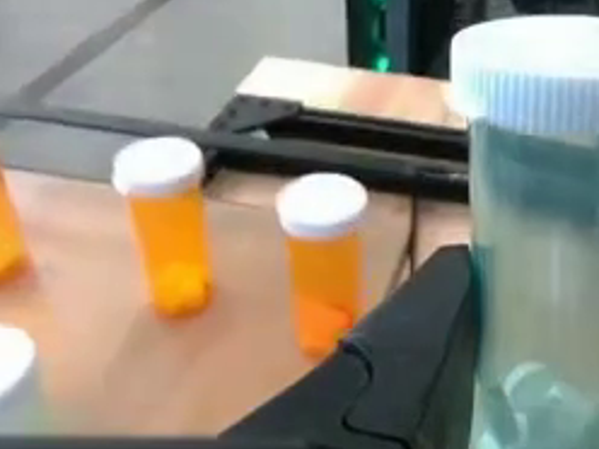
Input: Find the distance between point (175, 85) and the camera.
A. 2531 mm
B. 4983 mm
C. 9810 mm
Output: A. 2531 mm
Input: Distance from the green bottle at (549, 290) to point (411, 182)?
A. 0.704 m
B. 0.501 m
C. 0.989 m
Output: B. 0.501 m
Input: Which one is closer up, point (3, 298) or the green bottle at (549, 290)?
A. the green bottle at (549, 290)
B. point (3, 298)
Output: A. the green bottle at (549, 290)
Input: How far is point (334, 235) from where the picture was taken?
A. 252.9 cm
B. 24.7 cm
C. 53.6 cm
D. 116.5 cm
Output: B. 24.7 cm
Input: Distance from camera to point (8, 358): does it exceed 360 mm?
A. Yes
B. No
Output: B. No
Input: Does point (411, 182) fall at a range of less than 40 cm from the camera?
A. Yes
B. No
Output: B. No
